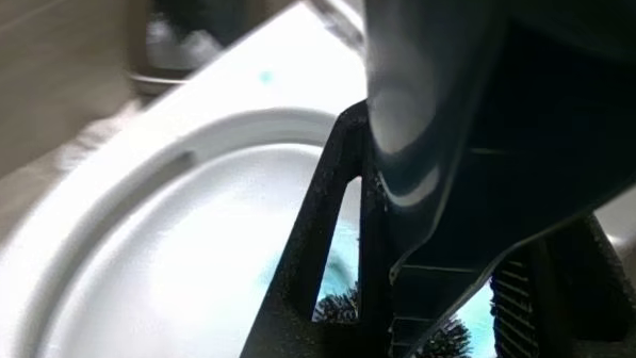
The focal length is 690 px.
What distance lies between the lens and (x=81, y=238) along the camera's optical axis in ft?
2.060

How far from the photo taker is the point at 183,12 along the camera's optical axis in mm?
994

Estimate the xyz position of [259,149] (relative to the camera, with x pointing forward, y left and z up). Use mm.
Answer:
(727, 59, 32)

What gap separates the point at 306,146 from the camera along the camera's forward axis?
72.4 cm

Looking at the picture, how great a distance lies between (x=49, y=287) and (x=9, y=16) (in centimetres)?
44.6

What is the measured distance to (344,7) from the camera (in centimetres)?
67.5

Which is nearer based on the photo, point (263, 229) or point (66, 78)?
point (263, 229)

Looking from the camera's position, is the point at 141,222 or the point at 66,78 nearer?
the point at 141,222

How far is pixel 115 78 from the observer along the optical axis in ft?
3.620

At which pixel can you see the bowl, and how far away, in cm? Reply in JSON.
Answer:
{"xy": [36, 263], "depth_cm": 59.7}

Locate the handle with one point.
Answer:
[431, 124]

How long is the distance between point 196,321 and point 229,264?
0.069m

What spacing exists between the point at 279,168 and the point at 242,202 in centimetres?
5.7

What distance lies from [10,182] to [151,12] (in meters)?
0.409

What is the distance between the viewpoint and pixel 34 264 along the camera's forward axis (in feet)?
1.958

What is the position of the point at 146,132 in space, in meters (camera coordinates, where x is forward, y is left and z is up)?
(0.658, 0.159, 0.045)

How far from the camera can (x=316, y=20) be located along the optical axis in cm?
72.4

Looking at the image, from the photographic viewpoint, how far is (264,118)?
68.8 cm
